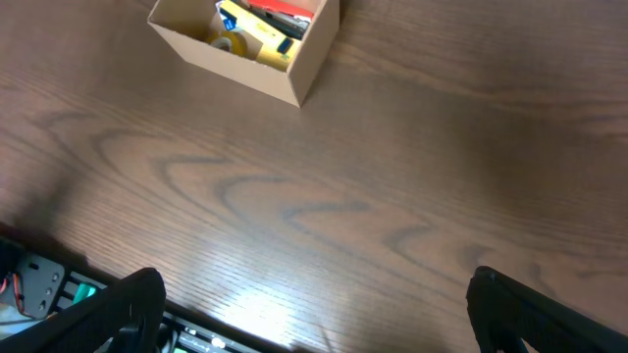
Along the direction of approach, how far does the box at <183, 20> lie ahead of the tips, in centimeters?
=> 39.1 centimeters.
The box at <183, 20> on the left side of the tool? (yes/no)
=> Yes.
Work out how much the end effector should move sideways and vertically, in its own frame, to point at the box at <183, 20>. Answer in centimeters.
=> 17.0 centimeters to the left, 8.4 centimeters up.
